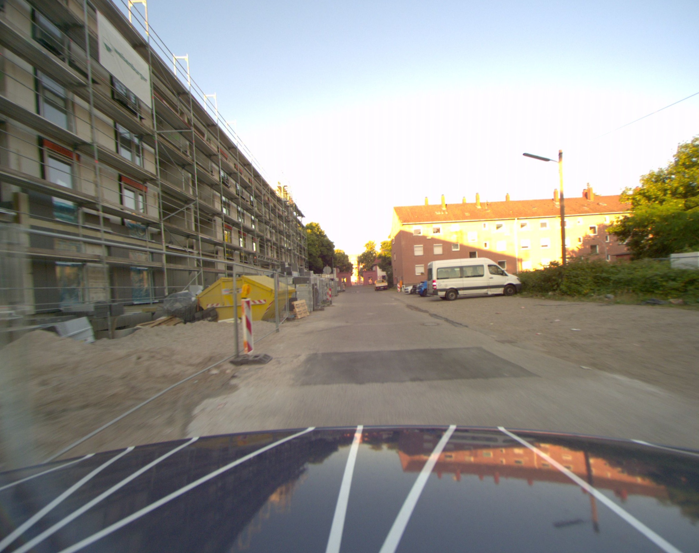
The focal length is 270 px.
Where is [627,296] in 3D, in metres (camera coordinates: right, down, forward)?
(11.79, 0.83, 11.05)

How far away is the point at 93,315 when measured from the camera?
9307mm

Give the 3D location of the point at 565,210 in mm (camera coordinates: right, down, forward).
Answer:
(31749, -9639, 39238)

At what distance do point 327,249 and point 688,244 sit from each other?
60215mm

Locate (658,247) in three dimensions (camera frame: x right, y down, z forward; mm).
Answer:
(19562, -1809, 16563)

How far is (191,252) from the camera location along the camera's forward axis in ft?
55.7

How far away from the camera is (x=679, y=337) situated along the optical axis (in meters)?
5.53

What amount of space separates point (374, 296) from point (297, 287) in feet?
37.8

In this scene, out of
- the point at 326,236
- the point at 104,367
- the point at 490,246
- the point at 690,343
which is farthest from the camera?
the point at 326,236

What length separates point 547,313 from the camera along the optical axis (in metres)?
9.74

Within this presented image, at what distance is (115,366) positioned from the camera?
4635 mm

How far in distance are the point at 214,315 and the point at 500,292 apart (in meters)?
16.8

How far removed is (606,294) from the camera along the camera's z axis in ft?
36.8

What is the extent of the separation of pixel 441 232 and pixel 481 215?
6.46 m

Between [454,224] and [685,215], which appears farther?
[454,224]

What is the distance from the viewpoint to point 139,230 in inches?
524

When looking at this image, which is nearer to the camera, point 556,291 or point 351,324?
point 351,324

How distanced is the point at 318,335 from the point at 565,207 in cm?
4734

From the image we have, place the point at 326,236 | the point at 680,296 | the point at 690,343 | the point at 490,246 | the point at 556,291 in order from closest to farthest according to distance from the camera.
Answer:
the point at 690,343 < the point at 680,296 < the point at 556,291 < the point at 490,246 < the point at 326,236

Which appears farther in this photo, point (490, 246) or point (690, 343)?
point (490, 246)

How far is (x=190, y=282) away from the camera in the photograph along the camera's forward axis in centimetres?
1609

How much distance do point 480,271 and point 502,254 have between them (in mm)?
25215

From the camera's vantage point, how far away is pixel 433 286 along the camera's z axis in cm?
1795
